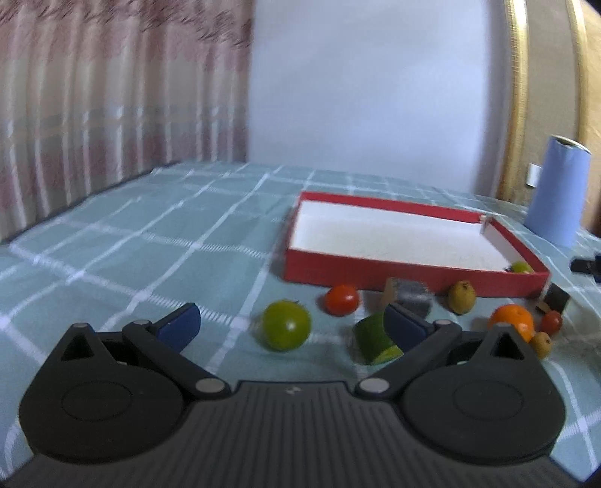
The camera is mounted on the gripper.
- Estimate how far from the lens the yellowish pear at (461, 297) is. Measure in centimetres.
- 21.0 centimetres
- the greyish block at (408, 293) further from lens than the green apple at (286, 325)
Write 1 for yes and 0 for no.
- 1
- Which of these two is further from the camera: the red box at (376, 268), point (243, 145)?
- Point (243, 145)
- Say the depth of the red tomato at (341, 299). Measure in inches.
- 8.2 inches
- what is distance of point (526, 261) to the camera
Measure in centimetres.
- 27.4 centimetres
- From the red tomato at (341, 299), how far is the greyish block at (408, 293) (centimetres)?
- 5.2 centimetres
